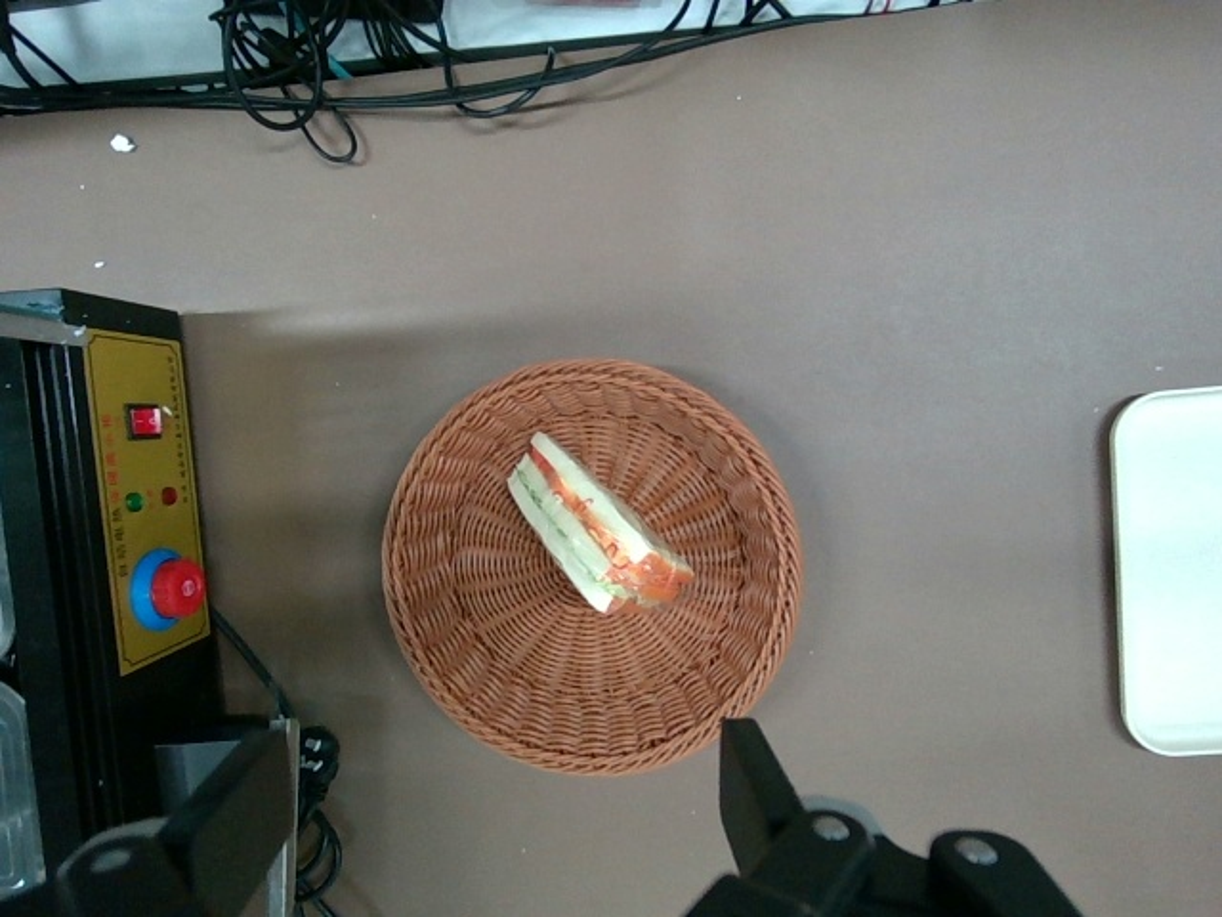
In reality, the basket is 288 mm wide.
The basket has a depth from the camera of 562 mm.
